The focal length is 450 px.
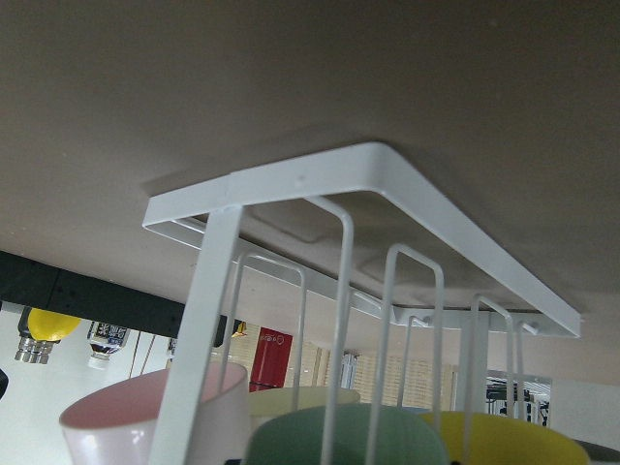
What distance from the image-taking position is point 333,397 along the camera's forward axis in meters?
0.15

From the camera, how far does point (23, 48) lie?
11.5cm

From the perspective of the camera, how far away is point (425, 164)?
134 mm

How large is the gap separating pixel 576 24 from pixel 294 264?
202mm

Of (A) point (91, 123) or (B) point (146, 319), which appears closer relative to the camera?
(A) point (91, 123)

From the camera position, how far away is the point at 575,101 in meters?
0.10

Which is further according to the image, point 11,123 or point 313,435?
point 313,435

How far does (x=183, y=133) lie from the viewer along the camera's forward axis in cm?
14.4

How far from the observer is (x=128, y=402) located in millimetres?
185

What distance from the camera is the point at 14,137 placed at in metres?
0.17

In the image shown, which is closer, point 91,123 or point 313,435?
point 91,123

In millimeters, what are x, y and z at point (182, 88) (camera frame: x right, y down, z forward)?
(-34, -39, 120)

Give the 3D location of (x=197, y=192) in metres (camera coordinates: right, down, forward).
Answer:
(-0.045, -0.017, 0.179)

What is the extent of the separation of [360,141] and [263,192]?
0.04 meters

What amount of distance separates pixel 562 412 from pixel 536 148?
4.104 feet

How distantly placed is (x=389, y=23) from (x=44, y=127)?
13.0 cm

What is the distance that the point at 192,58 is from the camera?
0.349 feet

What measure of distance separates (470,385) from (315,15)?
19.2cm

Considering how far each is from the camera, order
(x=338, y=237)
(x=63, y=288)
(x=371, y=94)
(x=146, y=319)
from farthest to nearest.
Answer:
(x=146, y=319) → (x=63, y=288) → (x=338, y=237) → (x=371, y=94)

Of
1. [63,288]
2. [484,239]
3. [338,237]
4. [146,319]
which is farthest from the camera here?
[146,319]

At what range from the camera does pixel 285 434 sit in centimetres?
17.9

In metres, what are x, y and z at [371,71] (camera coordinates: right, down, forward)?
(0.013, -0.036, 0.099)

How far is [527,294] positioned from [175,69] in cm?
17.7
